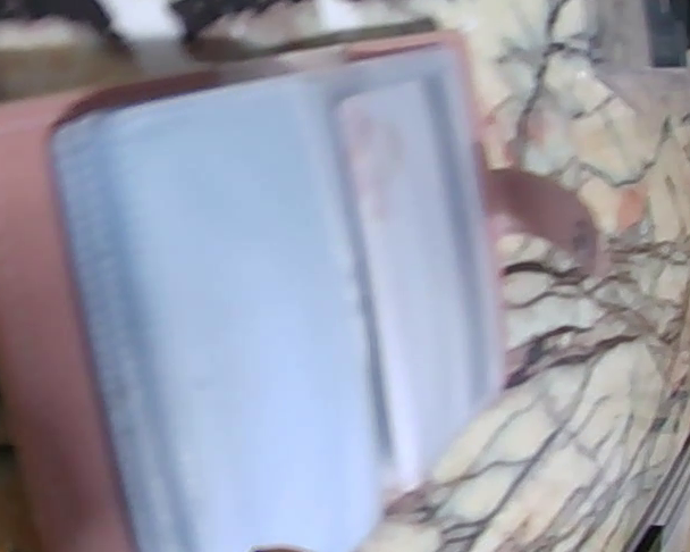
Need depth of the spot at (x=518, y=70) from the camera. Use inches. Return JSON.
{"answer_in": 10.6}
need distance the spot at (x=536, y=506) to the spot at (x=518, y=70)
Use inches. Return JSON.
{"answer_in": 6.7}
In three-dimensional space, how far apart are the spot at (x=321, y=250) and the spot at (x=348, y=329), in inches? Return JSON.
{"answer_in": 0.7}
